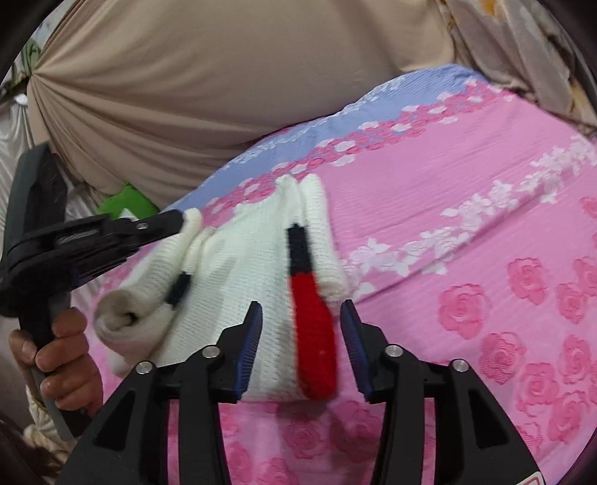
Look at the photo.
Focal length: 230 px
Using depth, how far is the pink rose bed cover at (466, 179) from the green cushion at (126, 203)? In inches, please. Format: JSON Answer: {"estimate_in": 41.7}
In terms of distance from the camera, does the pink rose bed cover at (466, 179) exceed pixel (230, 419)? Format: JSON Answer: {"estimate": true}
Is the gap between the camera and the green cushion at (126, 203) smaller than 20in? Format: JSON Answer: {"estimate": false}
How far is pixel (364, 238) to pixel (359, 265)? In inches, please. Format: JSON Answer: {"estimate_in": 1.3}
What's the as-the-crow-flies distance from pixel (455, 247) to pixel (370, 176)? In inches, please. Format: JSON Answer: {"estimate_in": 6.1}
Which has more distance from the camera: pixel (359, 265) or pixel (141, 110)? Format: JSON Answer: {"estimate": "pixel (141, 110)"}
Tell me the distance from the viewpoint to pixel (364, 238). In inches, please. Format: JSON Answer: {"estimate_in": 8.5}
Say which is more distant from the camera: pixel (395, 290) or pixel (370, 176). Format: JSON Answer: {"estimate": "pixel (370, 176)"}
